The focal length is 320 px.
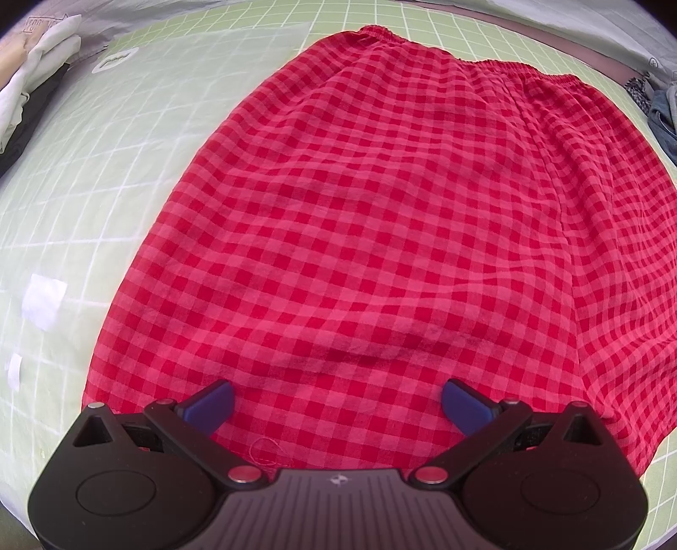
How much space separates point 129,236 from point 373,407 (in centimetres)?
18.7

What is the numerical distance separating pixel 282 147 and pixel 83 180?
190 millimetres

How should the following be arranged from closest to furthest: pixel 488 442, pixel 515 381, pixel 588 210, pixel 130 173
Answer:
pixel 488 442
pixel 515 381
pixel 588 210
pixel 130 173

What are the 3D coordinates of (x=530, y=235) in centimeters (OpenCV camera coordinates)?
(12.3, -4.6, 17.2)

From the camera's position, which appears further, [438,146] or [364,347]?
[438,146]

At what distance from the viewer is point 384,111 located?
20.1cm

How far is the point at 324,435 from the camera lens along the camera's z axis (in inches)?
5.45

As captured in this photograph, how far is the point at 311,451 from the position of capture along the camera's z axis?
13.6 centimetres

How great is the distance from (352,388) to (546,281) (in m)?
0.125

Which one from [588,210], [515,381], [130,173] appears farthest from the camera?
[130,173]

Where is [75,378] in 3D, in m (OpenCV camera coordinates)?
(-0.170, 0.047, 0.146)

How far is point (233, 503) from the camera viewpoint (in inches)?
1.95

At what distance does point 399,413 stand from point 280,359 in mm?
62

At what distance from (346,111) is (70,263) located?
23.6 centimetres

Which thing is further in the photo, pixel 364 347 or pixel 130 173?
pixel 130 173

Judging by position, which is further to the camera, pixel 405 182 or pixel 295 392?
pixel 405 182

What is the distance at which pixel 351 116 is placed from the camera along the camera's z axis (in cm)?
19.8

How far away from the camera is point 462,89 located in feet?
0.602

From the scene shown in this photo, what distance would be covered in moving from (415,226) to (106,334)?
0.181m

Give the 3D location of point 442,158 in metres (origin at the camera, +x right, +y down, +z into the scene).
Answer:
(0.067, -0.095, 0.179)

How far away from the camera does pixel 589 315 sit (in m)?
0.146

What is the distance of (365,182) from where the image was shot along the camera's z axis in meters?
0.173

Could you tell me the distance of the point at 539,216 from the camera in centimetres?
17.4
